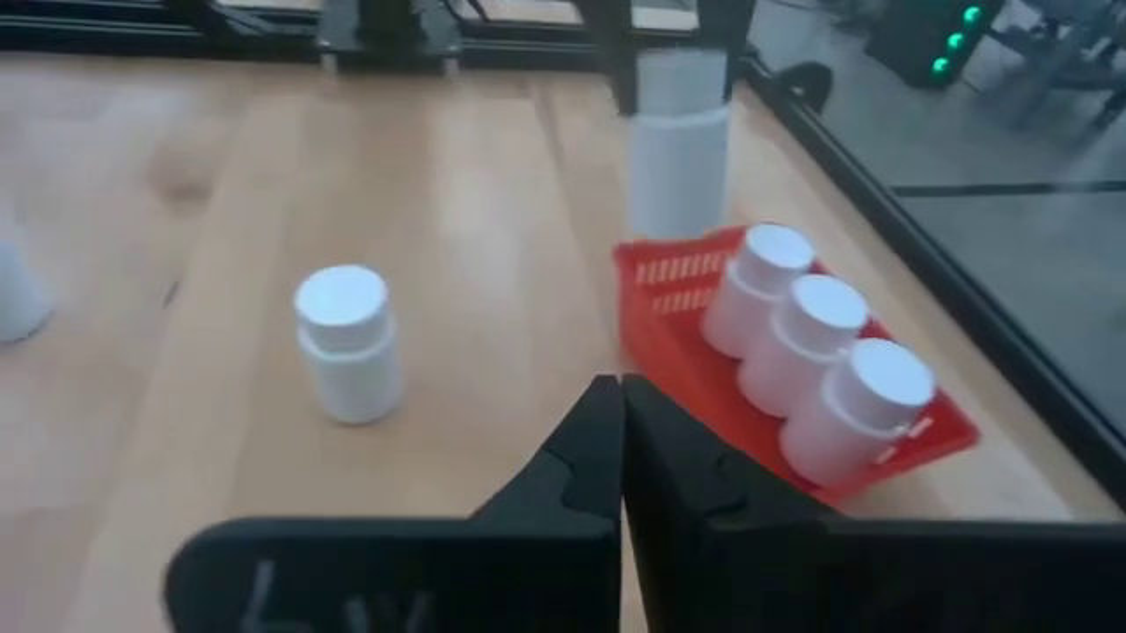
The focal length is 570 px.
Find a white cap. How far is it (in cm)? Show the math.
Position in the image: (342, 292)
Opposite edges: (296, 311), (386, 305)
Size in pixels = √((386 - 296)² + (311 - 305)²) = 90 px
Physical size ≈ 3.5 cm
Distance = focal length · physical size / size in pixels = 570 · 3.5 / 90 = 22.2 cm
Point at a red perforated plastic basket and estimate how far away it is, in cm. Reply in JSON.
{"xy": [665, 269], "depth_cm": 32.3}
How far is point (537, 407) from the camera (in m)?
0.292
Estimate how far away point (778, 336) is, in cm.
28.1
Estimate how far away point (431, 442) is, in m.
0.270
